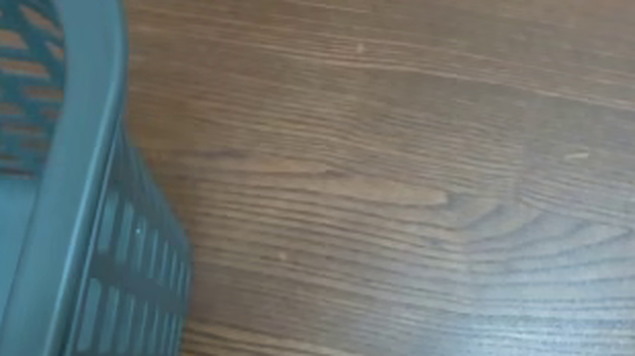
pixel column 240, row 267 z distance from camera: 46.6 centimeters
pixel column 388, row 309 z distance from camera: 44.7 centimeters
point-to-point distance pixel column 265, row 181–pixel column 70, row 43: 29.2 centimeters
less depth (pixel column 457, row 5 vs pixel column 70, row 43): Pixel column 70, row 43
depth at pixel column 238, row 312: 45.6 centimeters
